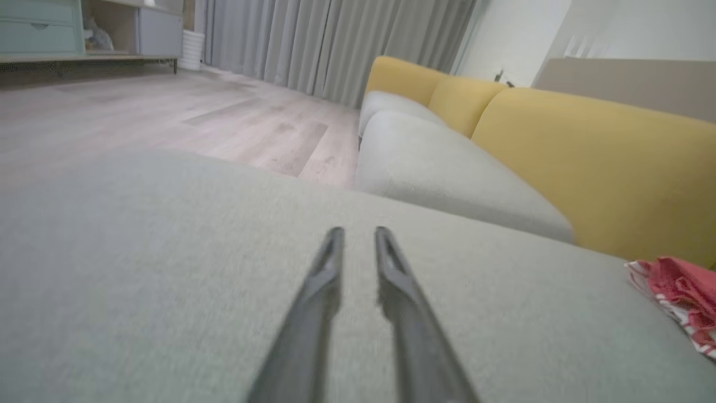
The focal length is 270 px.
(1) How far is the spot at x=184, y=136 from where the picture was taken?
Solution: 131.3 cm
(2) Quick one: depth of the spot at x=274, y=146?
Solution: 154.4 cm
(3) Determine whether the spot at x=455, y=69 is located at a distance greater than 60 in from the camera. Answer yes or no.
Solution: yes
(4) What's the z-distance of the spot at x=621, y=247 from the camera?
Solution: 64.9 cm
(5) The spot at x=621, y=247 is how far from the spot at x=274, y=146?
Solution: 150.9 cm
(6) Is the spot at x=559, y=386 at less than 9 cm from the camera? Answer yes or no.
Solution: no
